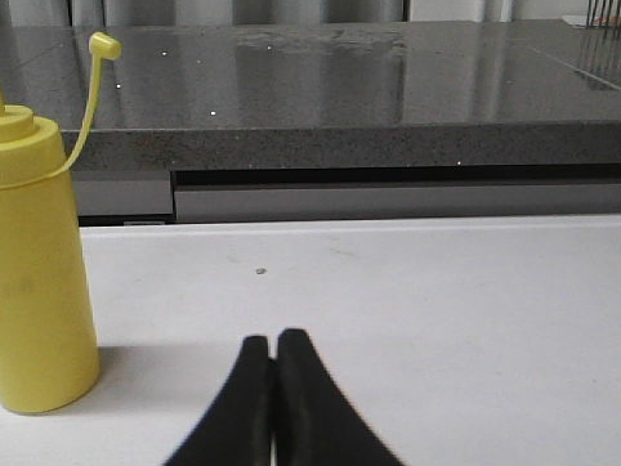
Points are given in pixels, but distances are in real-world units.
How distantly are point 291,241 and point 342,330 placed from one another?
14.0 cm

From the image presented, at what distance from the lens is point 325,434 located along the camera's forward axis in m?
0.08

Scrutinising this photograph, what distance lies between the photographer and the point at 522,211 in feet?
2.04

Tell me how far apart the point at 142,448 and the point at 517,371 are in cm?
23.2

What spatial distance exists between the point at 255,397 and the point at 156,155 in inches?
19.43

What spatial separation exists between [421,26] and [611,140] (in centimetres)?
55.0

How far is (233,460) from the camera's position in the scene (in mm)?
74

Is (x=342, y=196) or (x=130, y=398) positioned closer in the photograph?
(x=130, y=398)

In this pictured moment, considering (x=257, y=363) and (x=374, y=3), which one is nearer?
(x=257, y=363)

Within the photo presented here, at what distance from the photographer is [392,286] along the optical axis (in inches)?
19.74

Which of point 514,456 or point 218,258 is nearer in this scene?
point 514,456

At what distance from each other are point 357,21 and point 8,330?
955 millimetres

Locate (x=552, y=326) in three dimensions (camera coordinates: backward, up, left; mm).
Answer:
(-457, -64, -167)

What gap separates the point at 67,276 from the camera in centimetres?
34.6

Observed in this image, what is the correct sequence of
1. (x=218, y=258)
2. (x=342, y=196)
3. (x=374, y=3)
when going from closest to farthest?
(x=218, y=258) → (x=342, y=196) → (x=374, y=3)

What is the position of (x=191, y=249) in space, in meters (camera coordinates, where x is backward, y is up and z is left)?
(-0.553, -0.014, 0.105)

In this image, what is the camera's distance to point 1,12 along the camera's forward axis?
1.10 metres

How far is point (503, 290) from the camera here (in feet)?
1.64

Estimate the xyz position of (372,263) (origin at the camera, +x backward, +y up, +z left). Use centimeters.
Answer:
(-53.4, -2.5, -5.2)

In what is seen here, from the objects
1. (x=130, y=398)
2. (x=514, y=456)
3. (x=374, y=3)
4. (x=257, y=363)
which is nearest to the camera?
(x=257, y=363)

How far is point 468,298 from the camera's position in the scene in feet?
1.60

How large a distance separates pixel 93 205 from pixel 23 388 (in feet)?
0.87

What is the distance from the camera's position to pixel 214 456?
2.92 inches
